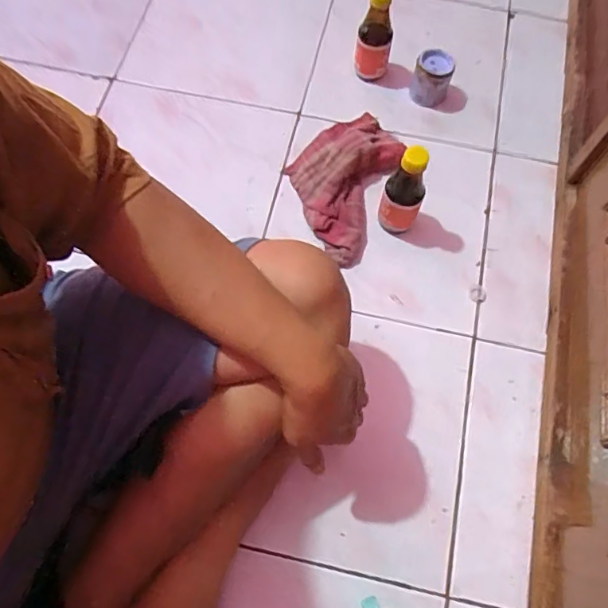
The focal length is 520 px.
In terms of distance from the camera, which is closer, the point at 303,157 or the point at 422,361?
the point at 422,361

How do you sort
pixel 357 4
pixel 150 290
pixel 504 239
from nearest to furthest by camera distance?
pixel 150 290 → pixel 504 239 → pixel 357 4

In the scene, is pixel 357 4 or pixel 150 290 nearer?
pixel 150 290

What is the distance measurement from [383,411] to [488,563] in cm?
19.9

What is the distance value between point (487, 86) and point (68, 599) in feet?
3.328

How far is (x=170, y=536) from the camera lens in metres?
0.483

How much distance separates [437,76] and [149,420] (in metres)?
0.668

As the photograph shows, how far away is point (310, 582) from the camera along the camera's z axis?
1.864ft

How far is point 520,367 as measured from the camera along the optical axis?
0.663 meters

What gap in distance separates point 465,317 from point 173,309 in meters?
0.416

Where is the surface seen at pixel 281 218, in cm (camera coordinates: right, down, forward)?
(-3.3, -12.4, 75.7)

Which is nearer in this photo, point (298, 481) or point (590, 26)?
point (298, 481)

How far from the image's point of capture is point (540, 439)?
0.621 m

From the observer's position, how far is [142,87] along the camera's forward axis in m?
0.878

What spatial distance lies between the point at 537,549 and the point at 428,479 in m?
0.133

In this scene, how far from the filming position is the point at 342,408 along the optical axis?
1.463 ft

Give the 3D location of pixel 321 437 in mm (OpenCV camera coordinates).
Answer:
(16, 120, 467)

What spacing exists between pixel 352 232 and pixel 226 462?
364 mm

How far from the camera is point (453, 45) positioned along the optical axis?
0.967m

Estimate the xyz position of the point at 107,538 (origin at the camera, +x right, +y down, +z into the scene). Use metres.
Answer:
(-0.170, 0.204, 0.453)

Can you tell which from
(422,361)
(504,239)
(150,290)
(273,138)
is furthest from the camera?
(273,138)

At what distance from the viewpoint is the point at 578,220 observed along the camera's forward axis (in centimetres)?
71.0

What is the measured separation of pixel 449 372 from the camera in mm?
655
